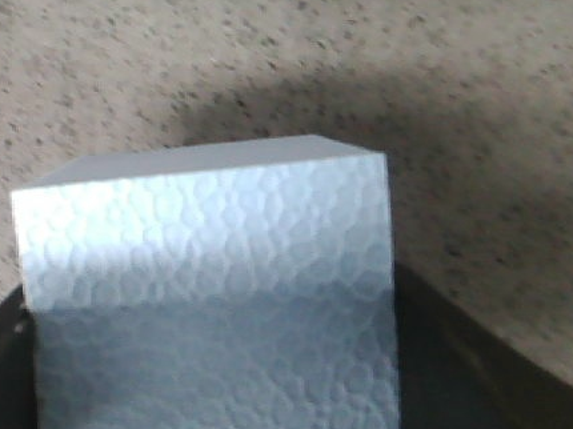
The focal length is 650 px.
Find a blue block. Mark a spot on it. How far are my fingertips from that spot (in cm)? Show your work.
Where the fingertips would meet: at (227, 320), depth: about 11.7 cm
Blue block: at (209, 301), depth: about 10.6 cm
Forward = object depth - fingertip depth = 10.6 - 11.7 = -1.1 cm
Right of the fingertips: about -0.3 cm
Down from the fingertips: about -0.6 cm
Straight-line distance = sqrt(forward^2 + right^2 + down^2) = sqrt((-1.1)^2 + (-0.3)^2 + (-0.6)^2) = 1.3 cm
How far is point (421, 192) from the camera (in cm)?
19.4
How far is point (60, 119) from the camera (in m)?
0.215
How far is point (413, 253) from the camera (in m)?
0.193
